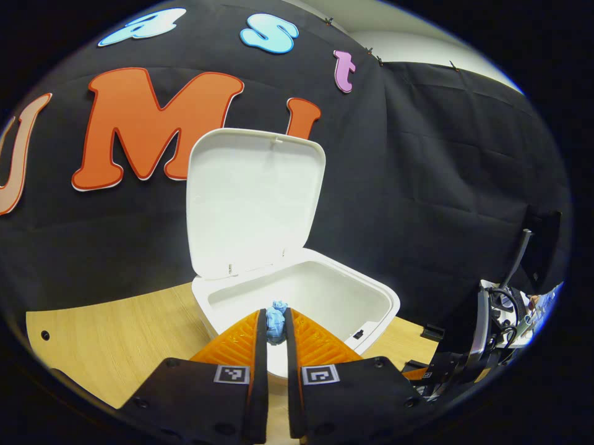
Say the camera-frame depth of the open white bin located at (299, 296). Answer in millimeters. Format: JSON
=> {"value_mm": 330}
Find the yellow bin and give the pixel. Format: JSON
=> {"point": null}
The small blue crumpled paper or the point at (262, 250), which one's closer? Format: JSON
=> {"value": "small blue crumpled paper"}
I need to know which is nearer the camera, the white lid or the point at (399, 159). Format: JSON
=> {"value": "white lid"}
